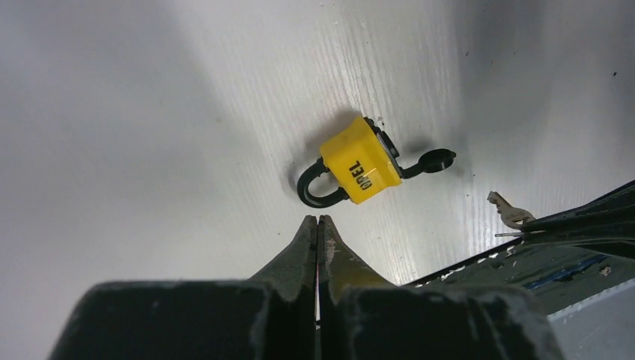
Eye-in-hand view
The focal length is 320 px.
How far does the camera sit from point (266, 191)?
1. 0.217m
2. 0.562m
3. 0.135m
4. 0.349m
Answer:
1.
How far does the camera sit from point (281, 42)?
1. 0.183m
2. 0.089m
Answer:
1.
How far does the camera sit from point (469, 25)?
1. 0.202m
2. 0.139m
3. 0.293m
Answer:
1.
